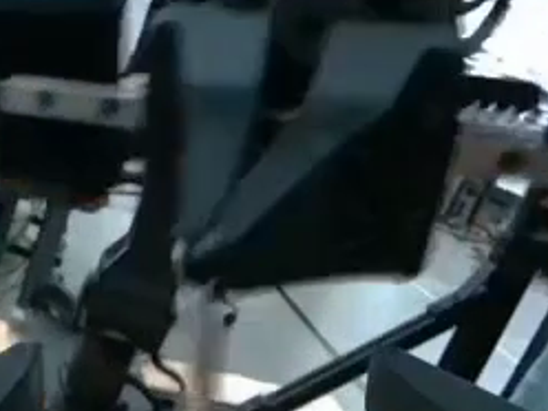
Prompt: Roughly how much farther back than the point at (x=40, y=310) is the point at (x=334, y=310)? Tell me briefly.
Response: 360.0 cm farther.

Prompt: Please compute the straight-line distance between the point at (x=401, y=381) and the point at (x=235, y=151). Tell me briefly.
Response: approx 6.6 cm

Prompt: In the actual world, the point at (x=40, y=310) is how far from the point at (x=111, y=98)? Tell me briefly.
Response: Roughly 66.2 cm.

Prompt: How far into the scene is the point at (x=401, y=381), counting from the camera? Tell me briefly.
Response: The camera is 9.4 cm from the point at (x=401, y=381).

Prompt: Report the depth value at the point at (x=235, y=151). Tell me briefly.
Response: Approximately 14.6 cm.

